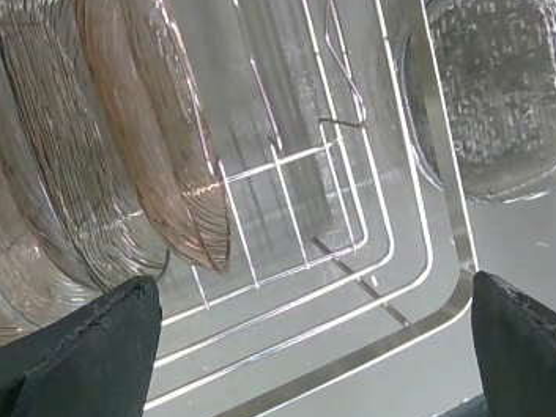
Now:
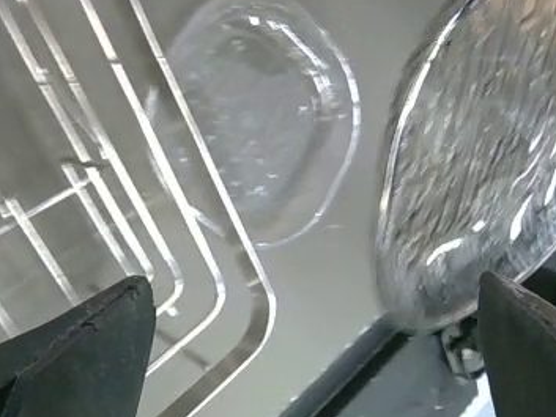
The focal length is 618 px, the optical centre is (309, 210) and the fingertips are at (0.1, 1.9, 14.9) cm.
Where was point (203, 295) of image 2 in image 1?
[414, 262]
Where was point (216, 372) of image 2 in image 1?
[415, 327]
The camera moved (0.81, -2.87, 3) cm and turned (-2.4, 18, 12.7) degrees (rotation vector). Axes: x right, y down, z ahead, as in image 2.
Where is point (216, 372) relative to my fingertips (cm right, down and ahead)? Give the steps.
Same point in image 1: (415, 327)
Lens distortion: small
Without the rotation = (415, 327) rotated by (2.4, -18, -12.7) degrees = (241, 295)
Shift in y = 295 - 372 = -77 px
Pixels from centre = 295 - 210 = 85 px
Depth = (focal length × move down - pixels from centre × move ahead) / shift = (618 × (-2.87) - 85 × 3) / (-77) = (-1773.66 - 255) / (-77) = -2028.66 / (-77) = 26.3 cm
Right of the camera = (x - centre x) × depth / focal length = (216 - 309) × 26.3 / 618 = -4.0 cm
Down from the camera = (y - centre y) × depth / focal length = (372 - 210) × 26.3 / 618 = 6.9 cm
From the fingertips = (right, down, depth) - fingertips = (-4.0, 6.9, 26.3) - (0.1, 1.9, 14.9) = (-4.1, 5.0, 11.4) cm
Would closing now pinch that exact spot? no
